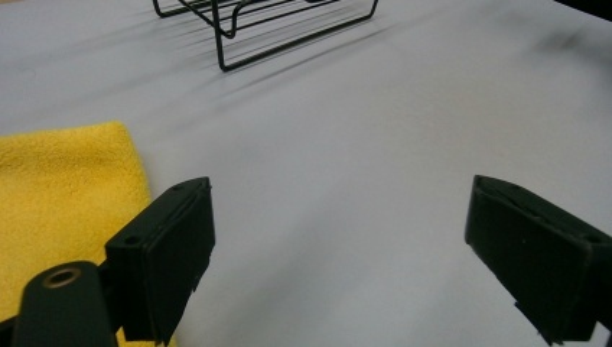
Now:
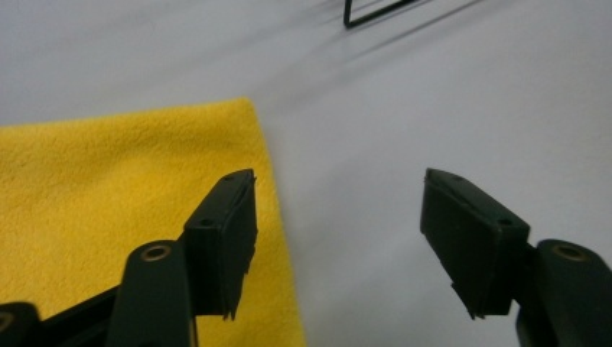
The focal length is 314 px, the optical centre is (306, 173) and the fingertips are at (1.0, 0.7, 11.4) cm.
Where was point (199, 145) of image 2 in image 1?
[69, 163]
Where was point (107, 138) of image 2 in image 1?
out of view
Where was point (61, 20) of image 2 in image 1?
out of view
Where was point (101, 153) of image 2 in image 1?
out of view
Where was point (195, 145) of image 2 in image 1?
[65, 163]
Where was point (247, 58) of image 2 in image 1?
[129, 97]
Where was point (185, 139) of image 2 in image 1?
[53, 158]
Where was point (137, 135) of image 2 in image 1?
[1, 157]
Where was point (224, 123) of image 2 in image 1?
[95, 142]
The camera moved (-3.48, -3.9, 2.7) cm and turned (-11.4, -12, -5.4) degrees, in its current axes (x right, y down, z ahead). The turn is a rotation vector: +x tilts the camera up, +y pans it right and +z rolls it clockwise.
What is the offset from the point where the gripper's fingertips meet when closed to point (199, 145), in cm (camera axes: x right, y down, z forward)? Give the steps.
Match in image 1: (69, 163)
Lens distortion: small
Corrected for the turn = (69, 163) rotated by (11.4, 12, 5.4) degrees = (158, 87)
Shift in y = 87 - 145 = -58 px
Pixels from centre = 87 - 173 = -86 px
Depth = (focal length · move down - pixels from centre · move ahead) / shift = (314 · (-3.9) - (-86) · 2.7) / (-58) = (-1224.6 - (-232.2)) / (-58) = -992.4 / (-58) = 17.1 cm
Right of the camera = (x - centre x) · depth / focal length = (199 - 306) · 17.1 / 314 = -5.8 cm
Down from the camera = (y - centre y) · depth / focal length = (145 - 173) · 17.1 / 314 = -1.5 cm
From the fingertips = (right, down, depth) - fingertips = (-5.8, -1.5, 17.1) - (1.0, 0.7, 11.4) = (-6.8, -2.2, 5.7) cm
If I closed now, would that point be between the fingertips? no
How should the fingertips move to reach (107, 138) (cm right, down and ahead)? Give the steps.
Match in image 1: out of view, so can't triangulate
Depth by eye ≈ 16.9 cm
Right of the camera = (x - centre x) · depth / focal length = (107 - 306) · 16.9 / 314 = -10.7 cm
Down from the camera = (y - centre y) · depth / focal length = (138 - 173) · 16.9 / 314 = -1.9 cm
From the fingertips = (right, down, depth) - fingertips = (-10.7, -1.9, 16.9) - (1.0, 0.7, 11.4) = (-11.7, -2.6, 5.5) cm
If I closed now, would that point be between the fingertips? no
